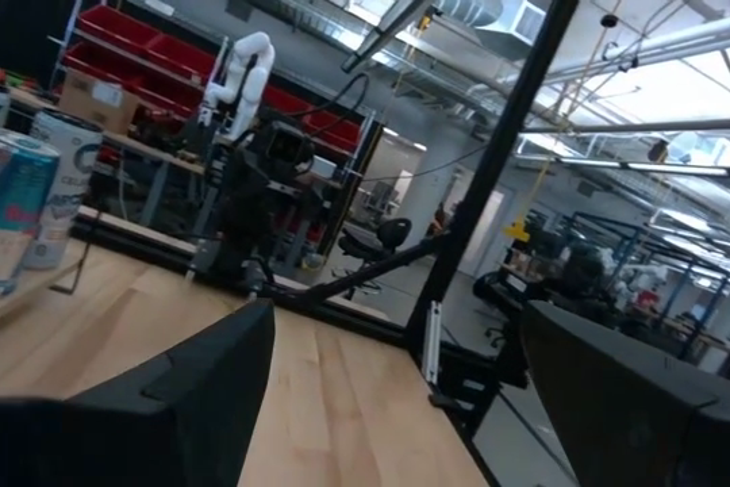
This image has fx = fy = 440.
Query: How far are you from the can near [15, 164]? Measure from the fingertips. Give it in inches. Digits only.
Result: 14.6
